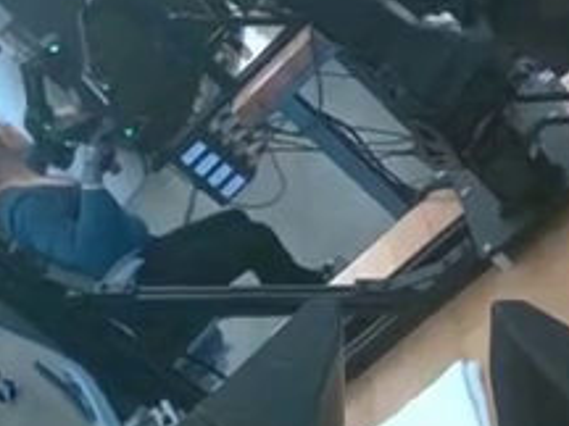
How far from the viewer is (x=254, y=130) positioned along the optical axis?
2.065 meters

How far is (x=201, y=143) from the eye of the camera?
2.104 m

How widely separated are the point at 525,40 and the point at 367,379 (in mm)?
362

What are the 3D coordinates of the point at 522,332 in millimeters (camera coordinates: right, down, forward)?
(26, 13, 92)

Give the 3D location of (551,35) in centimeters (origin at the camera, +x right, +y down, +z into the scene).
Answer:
(15.2, -10.1, 46.8)

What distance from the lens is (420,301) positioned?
72.9cm

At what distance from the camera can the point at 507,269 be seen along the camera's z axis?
68.8cm

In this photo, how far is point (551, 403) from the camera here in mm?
80

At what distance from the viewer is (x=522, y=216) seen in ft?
2.236

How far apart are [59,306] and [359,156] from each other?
4.442ft

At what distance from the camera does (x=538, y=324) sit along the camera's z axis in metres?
0.094

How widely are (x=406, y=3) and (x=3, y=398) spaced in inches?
182.23

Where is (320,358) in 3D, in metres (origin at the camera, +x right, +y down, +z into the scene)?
(0.004, 0.014, 0.084)

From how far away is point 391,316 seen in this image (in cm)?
74.7

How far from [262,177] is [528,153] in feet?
5.122

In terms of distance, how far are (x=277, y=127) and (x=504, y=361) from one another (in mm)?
1952

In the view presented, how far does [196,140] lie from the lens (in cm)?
209.9
